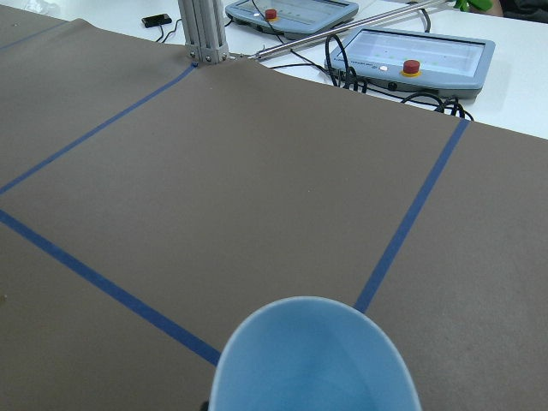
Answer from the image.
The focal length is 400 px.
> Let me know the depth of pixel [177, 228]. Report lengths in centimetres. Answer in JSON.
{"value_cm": 38.2}
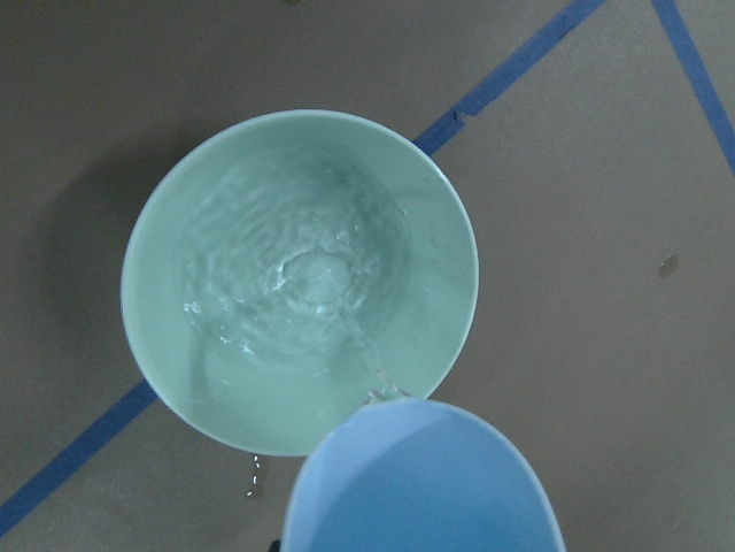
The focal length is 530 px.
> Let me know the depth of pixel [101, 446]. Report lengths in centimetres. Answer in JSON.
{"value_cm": 21.7}
